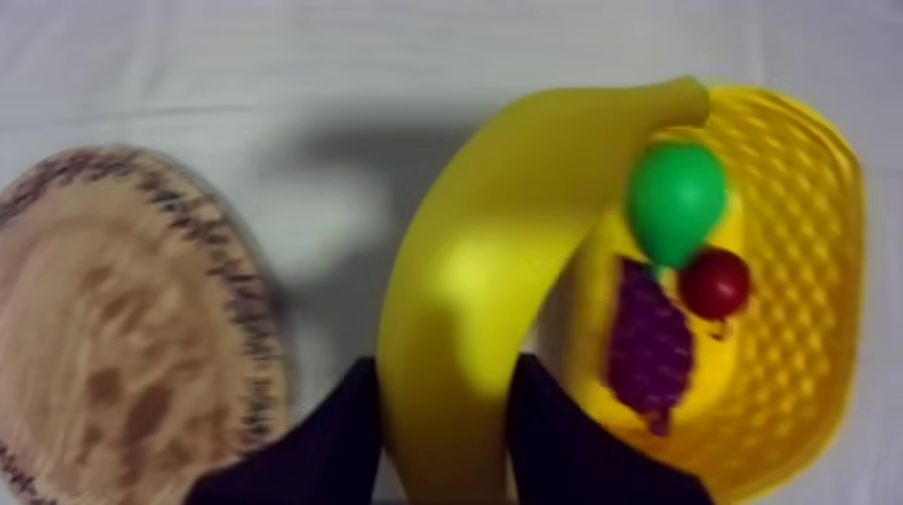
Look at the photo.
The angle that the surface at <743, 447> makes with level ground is 83 degrees.
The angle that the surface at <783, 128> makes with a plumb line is 5 degrees.
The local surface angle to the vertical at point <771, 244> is 17 degrees.
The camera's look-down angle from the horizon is 85 degrees.
